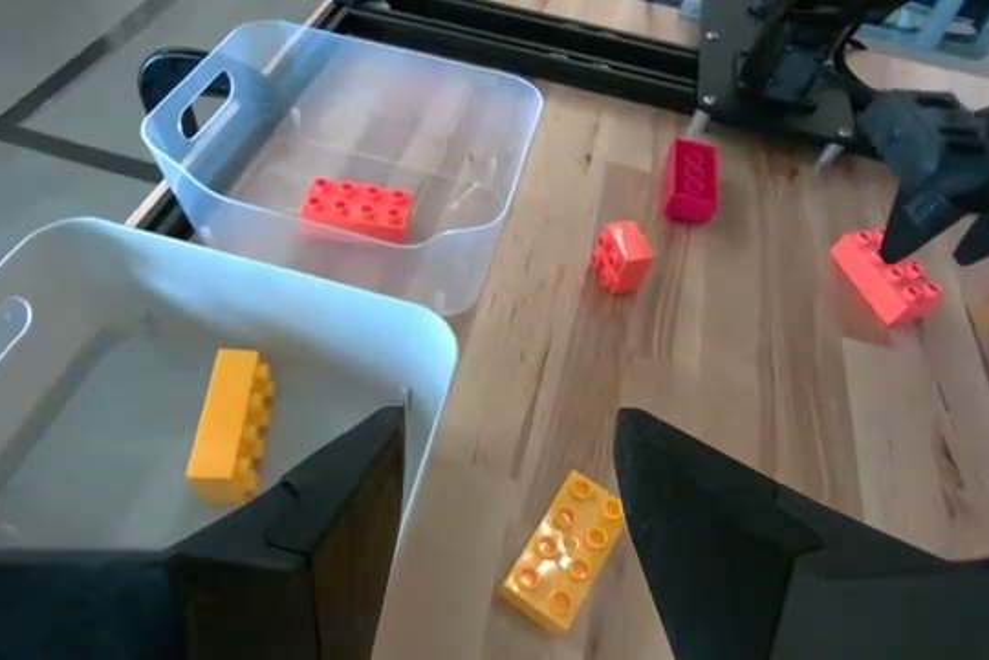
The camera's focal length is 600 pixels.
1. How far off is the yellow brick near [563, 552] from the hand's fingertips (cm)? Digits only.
16.8
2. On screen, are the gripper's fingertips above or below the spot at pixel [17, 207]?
below
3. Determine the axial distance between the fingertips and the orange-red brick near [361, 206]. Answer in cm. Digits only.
26.1
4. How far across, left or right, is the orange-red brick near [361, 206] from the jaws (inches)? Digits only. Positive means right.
-2.9
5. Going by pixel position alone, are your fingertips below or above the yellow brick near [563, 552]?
above
